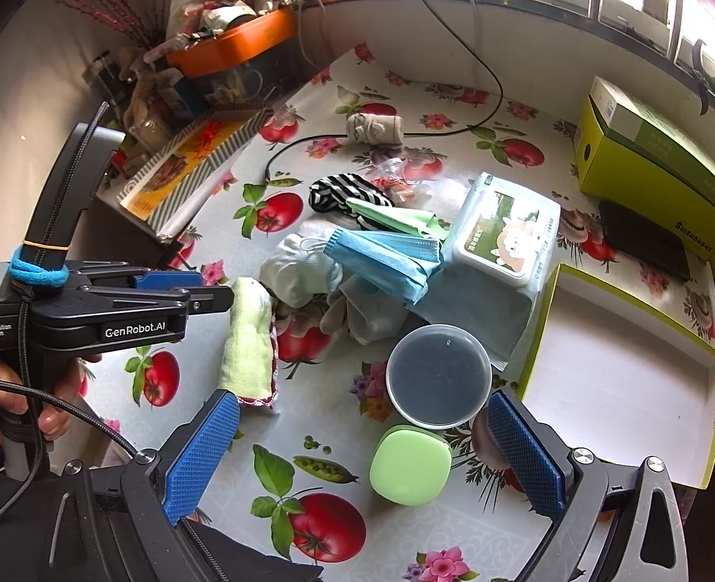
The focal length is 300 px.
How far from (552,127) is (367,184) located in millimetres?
368

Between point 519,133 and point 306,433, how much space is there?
496 mm

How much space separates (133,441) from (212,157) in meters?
0.453

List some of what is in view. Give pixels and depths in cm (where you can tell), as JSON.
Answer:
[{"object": "green case", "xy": [410, 464], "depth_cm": 15.8}, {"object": "open box lid", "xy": [620, 389]}, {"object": "round tub", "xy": [436, 373], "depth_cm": 18.5}, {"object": "rolled sock", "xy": [375, 128], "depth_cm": 36.4}]

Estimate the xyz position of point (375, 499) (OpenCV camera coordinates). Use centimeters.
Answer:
(1.4, 16.6, 19.9)

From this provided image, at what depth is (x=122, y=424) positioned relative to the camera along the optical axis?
262 millimetres

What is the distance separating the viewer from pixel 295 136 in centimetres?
43.6

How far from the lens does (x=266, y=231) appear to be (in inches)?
13.99

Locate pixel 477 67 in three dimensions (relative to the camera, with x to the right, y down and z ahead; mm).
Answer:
(208, -397, 391)

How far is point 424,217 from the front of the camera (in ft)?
0.926

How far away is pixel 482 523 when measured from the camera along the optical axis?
0.172 m

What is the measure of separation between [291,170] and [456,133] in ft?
0.822

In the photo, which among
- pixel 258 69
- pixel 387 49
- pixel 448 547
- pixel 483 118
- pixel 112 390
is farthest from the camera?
pixel 258 69

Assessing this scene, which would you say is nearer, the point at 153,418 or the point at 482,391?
the point at 482,391

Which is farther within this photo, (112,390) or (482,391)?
(112,390)

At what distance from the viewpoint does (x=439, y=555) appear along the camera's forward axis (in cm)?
16.4

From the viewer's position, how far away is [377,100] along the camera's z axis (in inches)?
18.20

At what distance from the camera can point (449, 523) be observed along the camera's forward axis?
178 millimetres
